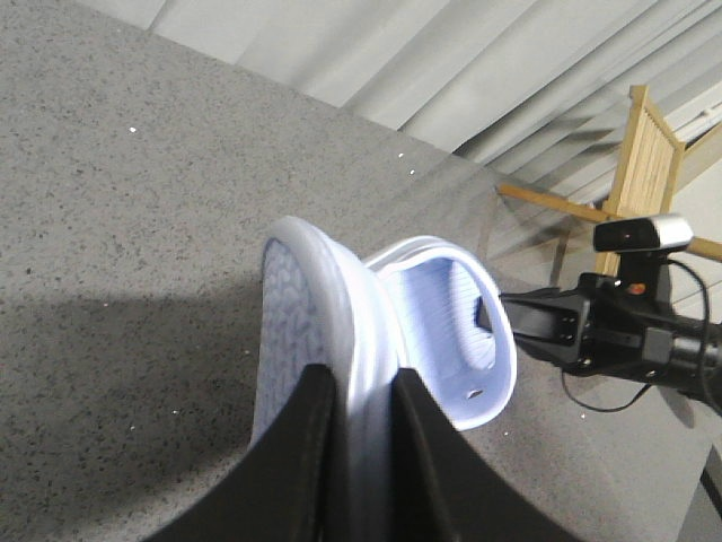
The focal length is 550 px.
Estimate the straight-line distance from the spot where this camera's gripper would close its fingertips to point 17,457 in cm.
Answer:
19.9

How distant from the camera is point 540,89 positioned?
86.2cm

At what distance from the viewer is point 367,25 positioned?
1.884 ft

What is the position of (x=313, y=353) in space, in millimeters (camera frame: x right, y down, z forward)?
(-10, 22, 118)

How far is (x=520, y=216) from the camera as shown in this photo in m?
1.03

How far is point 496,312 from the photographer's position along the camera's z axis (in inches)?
14.54

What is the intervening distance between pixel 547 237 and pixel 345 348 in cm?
105.9

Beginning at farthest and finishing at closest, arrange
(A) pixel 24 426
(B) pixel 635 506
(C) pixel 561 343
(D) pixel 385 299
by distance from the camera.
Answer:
(B) pixel 635 506, (C) pixel 561 343, (A) pixel 24 426, (D) pixel 385 299

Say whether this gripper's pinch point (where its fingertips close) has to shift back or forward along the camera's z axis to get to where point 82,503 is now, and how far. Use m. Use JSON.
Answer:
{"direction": "forward", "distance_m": 0.133}

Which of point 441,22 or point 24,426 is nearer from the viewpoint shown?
point 24,426

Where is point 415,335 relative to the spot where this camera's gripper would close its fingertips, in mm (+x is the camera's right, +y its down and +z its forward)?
(34, 21, 226)

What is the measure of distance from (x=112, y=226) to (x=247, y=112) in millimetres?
214

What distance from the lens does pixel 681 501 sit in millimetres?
883

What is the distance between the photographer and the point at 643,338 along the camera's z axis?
0.35 meters

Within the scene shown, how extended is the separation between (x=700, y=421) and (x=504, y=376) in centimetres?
117.3

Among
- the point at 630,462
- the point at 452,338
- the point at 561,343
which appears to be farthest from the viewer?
the point at 630,462

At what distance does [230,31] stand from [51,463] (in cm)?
38.4

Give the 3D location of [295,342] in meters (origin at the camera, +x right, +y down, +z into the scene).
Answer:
(-0.016, 0.022, 0.129)

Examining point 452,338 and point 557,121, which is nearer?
point 452,338

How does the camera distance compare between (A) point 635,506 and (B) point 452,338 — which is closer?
(B) point 452,338

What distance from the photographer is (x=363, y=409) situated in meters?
0.10

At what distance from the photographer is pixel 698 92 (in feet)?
3.71

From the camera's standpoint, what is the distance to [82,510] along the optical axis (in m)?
0.25

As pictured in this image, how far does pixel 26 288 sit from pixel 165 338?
7.6cm

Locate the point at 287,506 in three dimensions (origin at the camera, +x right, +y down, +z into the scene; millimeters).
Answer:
(-9, 30, 66)

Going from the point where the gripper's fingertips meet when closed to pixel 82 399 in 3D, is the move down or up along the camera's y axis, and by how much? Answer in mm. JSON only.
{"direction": "down", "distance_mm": 40}

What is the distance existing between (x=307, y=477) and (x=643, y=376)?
1.292 feet
